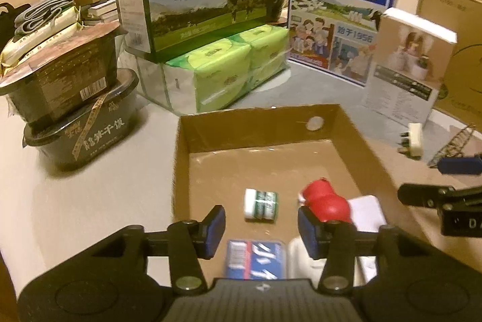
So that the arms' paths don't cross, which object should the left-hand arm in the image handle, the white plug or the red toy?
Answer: the red toy
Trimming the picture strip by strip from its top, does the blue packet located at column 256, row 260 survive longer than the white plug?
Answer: yes
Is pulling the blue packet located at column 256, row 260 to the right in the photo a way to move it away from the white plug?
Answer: no
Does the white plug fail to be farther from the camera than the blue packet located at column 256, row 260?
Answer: no
